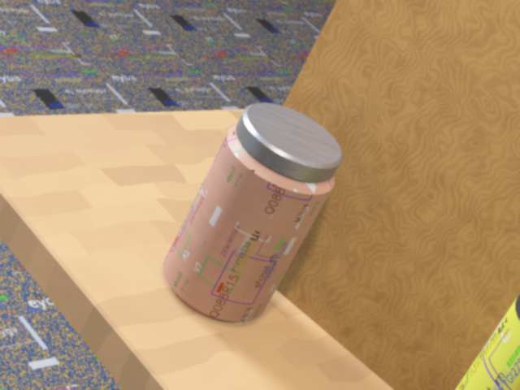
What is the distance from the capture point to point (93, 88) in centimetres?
292.0

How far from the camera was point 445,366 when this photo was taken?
860 millimetres

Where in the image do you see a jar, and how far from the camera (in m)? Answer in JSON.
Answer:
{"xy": [252, 213], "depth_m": 0.815}

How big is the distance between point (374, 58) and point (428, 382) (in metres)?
0.217

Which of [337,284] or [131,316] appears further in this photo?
[337,284]

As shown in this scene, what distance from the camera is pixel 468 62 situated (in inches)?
31.98

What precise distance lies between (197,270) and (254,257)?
0.132 feet

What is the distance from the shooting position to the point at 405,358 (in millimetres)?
876

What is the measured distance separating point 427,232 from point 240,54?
2.623m

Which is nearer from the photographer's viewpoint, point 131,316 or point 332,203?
point 131,316

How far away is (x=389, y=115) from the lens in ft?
2.788

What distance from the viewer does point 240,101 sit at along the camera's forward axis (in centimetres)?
319.4

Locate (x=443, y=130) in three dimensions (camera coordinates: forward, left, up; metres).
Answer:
(0.830, -0.116, 0.041)

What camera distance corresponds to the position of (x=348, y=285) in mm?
891

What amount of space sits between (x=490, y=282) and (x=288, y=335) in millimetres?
144

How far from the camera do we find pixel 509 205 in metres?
0.814

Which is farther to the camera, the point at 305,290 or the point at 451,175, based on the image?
the point at 305,290

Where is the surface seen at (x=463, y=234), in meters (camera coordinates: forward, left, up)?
(0.835, -0.130, -0.025)
